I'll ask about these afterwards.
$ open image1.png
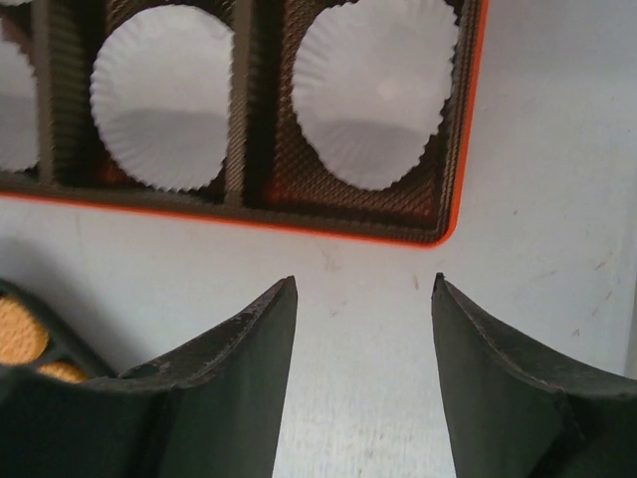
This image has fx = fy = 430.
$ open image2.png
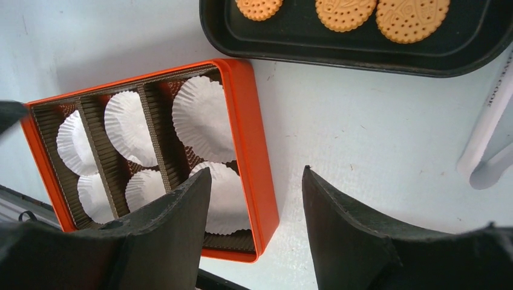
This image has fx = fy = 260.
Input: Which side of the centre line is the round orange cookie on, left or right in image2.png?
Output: right
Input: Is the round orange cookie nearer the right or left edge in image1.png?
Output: left
